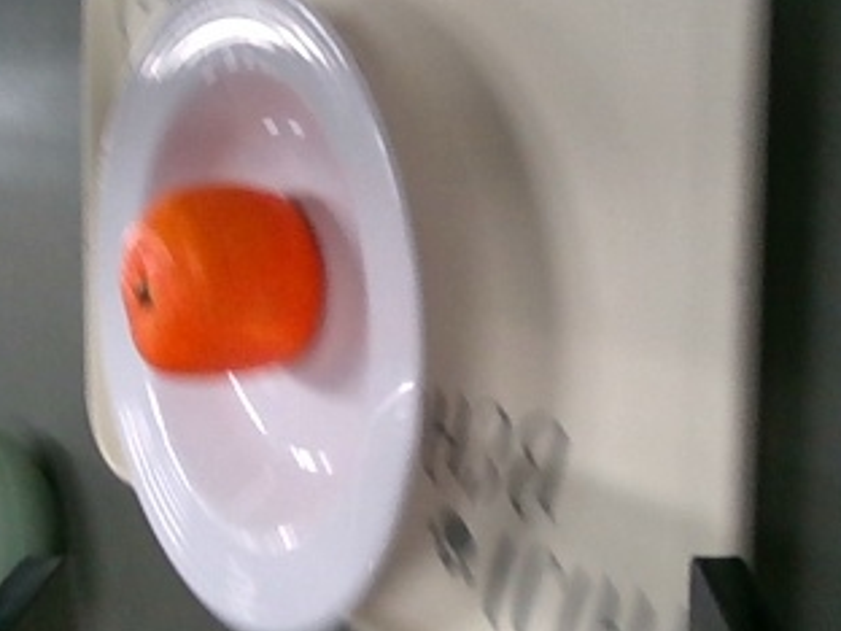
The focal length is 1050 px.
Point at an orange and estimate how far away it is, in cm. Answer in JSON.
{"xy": [222, 260], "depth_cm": 33.2}
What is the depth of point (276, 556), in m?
0.354
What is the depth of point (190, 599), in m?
0.473
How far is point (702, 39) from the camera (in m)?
0.242
